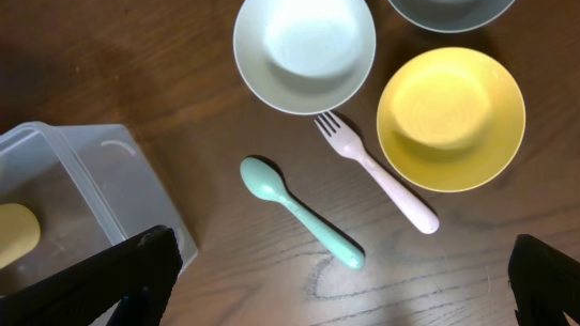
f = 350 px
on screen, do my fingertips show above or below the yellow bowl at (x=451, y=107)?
Below
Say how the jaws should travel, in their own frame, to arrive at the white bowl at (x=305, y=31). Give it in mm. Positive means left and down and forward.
34, -21, 267
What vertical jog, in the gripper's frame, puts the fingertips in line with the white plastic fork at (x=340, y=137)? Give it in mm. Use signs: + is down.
71
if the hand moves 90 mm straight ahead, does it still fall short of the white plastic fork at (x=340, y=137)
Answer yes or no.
Yes
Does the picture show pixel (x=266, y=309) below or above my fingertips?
Below
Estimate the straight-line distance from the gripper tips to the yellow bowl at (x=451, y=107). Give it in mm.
258
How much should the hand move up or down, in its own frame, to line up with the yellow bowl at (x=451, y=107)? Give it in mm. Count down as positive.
42
